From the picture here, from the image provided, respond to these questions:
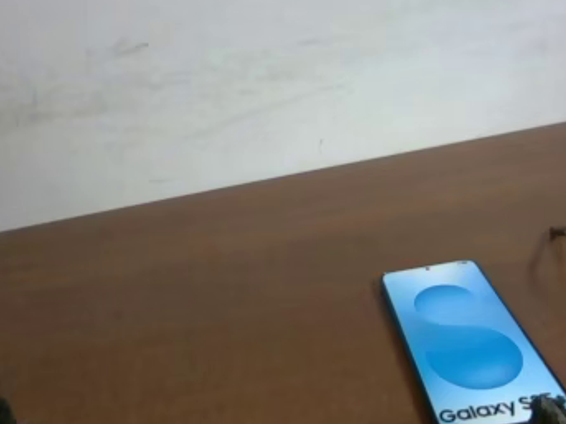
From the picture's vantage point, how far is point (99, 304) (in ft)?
1.484

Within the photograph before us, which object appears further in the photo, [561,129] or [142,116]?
[561,129]

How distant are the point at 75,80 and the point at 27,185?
0.133 meters

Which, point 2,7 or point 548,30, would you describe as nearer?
point 2,7

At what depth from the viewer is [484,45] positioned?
60.9cm

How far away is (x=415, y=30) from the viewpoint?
0.589 m

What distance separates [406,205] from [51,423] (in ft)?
1.192

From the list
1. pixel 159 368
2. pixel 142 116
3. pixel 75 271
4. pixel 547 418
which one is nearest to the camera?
pixel 547 418

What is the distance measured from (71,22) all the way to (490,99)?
468 millimetres

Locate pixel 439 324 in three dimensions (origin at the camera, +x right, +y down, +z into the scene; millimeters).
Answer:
(106, 76, 358)

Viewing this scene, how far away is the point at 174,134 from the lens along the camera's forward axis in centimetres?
59.5

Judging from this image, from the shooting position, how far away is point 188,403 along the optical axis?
337mm

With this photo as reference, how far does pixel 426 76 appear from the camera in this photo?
614mm

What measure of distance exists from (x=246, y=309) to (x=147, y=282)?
0.106 meters

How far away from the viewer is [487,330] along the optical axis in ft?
1.130

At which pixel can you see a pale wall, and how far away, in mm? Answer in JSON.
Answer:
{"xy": [246, 42], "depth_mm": 567}

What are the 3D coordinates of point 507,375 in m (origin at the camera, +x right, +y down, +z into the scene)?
(0.132, 0.096, 0.309)

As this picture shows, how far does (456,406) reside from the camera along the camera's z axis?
0.294 m
